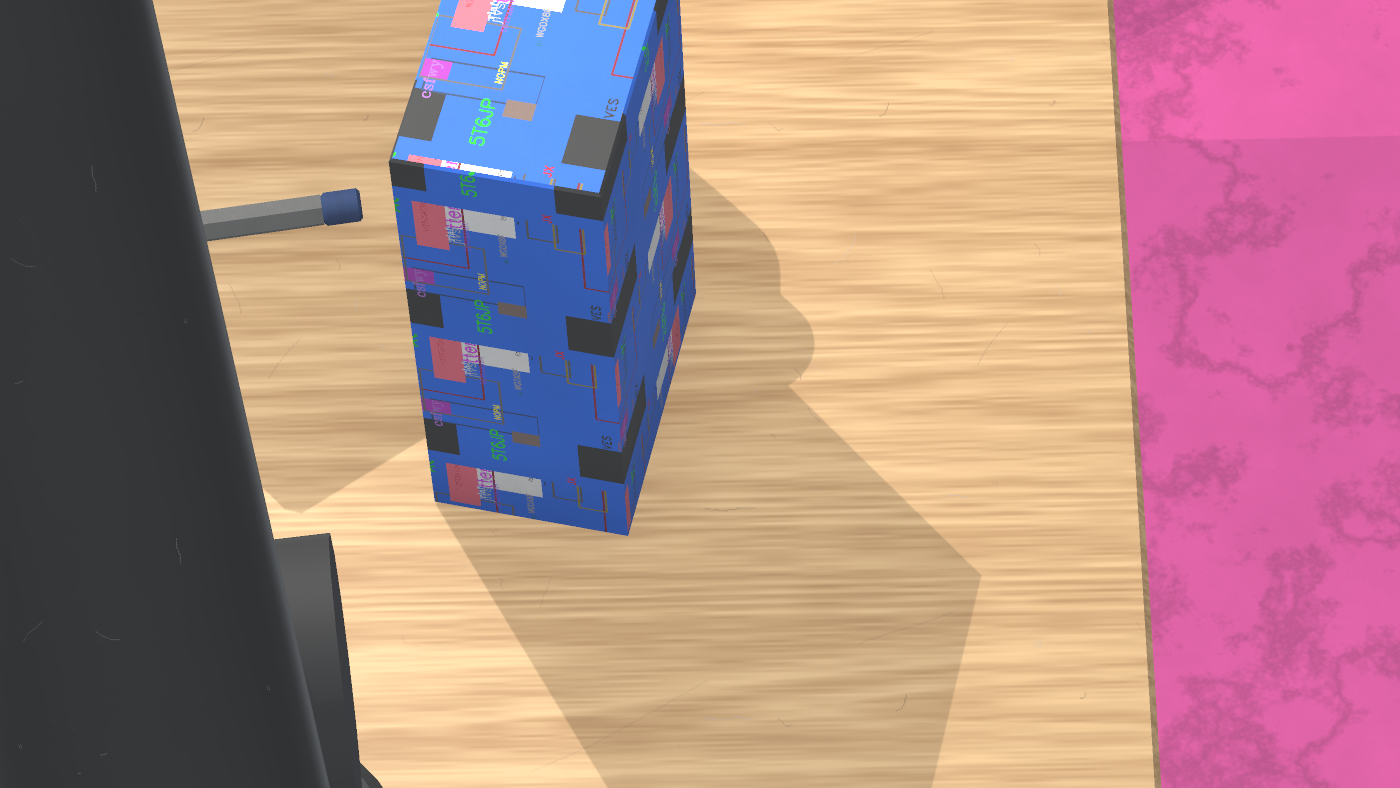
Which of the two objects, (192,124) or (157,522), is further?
(192,124)

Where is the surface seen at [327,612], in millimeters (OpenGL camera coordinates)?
(-94, -55, -1301)

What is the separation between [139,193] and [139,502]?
5.3cm

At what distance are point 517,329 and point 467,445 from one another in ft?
0.219

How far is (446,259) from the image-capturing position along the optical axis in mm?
1408

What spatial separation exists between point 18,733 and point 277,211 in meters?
0.684

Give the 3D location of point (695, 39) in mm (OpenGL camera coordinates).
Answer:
(-1, 110, -1608)

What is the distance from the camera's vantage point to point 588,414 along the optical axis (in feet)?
4.777

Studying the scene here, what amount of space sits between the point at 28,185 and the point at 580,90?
52.0 centimetres

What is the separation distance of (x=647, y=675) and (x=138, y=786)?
23.71 inches

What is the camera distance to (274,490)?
59.80 inches

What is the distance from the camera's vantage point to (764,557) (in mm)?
1501

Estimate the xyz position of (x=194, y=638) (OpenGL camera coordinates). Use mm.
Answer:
(-87, -42, -886)

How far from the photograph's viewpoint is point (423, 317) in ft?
4.705

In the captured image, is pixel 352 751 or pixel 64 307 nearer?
pixel 64 307

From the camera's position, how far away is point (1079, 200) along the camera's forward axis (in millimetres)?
1569

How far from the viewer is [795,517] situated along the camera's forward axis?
150.8 cm

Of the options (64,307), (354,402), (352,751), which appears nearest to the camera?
(64,307)

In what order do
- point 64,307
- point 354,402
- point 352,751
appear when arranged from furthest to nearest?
point 354,402 > point 352,751 > point 64,307

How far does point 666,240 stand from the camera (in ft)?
4.864

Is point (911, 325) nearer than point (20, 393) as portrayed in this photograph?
No

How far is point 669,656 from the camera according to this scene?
1483 mm

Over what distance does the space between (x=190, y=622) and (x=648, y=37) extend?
0.534 m
